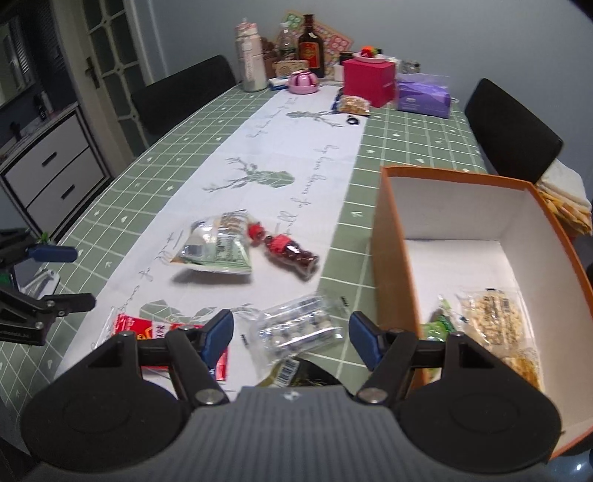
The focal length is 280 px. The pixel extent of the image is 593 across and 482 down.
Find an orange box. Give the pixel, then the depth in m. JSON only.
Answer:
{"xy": [392, 241], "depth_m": 0.230}

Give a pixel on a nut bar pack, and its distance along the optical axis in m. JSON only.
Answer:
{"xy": [493, 318], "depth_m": 0.241}

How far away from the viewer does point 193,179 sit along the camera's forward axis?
19.28 inches

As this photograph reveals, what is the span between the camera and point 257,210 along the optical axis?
41.4 cm

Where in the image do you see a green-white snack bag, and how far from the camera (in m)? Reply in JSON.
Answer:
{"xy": [219, 248], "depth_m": 0.321}

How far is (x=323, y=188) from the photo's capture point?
435 millimetres

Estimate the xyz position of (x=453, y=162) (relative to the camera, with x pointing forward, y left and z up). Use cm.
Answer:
(46.9, -32.2, 17.5)

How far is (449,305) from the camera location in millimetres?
262

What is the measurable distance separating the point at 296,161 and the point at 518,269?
1.350 ft

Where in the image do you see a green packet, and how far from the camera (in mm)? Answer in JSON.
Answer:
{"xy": [439, 327], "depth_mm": 238}

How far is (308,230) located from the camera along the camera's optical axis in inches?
14.92

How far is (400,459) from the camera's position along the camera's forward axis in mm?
33

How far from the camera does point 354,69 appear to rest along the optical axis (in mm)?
604

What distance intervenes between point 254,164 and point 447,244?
0.361 meters

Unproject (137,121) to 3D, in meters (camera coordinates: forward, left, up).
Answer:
(1.476, 1.015, 0.837)

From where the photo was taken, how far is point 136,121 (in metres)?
1.477

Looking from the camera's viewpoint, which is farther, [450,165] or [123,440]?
[450,165]

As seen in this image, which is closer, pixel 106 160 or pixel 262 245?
pixel 262 245

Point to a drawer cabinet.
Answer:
[55,171]

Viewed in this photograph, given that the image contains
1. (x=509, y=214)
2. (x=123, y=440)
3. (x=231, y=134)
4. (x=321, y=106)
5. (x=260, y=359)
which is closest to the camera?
(x=123, y=440)

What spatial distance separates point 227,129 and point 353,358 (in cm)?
58.2

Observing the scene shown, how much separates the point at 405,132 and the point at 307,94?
34.5cm

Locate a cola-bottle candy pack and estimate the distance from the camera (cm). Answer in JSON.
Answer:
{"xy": [292, 254], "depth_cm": 32.6}
